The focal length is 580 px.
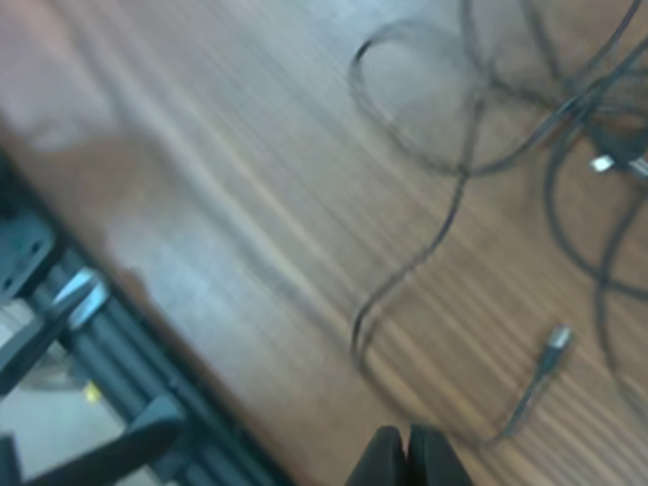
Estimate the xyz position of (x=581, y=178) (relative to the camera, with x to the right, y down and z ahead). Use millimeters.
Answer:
(156, -39, 329)

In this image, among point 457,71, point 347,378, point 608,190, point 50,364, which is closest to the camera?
point 608,190

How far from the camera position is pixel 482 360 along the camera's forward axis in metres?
0.35

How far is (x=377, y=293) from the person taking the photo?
0.38 metres

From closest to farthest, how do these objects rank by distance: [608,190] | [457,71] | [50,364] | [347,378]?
[608,190]
[457,71]
[347,378]
[50,364]

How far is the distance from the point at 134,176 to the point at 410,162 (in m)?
0.21

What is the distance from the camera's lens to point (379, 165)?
1.233 feet

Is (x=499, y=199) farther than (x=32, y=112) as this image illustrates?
No

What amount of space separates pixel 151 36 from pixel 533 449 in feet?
1.27

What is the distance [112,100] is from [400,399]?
0.987 ft

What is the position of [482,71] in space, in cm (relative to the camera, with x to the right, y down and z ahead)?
(10.0, -10.8, 35.2)

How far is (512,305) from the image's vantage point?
0.34m

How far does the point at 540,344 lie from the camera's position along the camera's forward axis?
1.107ft

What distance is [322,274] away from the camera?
390 millimetres

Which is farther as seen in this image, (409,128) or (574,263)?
(409,128)

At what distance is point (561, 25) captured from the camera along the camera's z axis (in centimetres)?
33.4

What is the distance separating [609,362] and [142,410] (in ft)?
1.01

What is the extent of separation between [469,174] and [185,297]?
0.22 m

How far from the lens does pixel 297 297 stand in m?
0.40

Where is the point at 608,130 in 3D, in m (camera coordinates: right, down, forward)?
(0.171, -0.068, 0.324)

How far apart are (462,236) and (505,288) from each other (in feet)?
0.14

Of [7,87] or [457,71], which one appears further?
[7,87]

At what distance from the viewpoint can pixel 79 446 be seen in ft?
1.50
